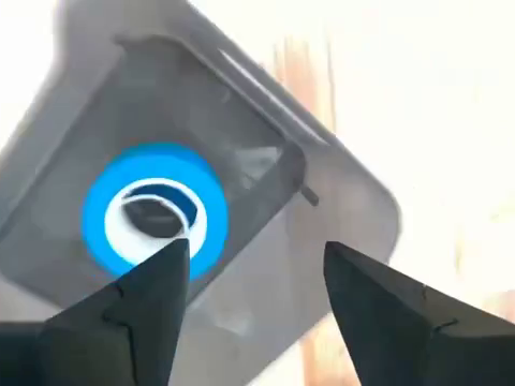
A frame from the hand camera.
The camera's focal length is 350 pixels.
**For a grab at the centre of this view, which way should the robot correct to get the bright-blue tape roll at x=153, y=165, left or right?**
left

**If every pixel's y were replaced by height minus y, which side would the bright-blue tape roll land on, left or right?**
left

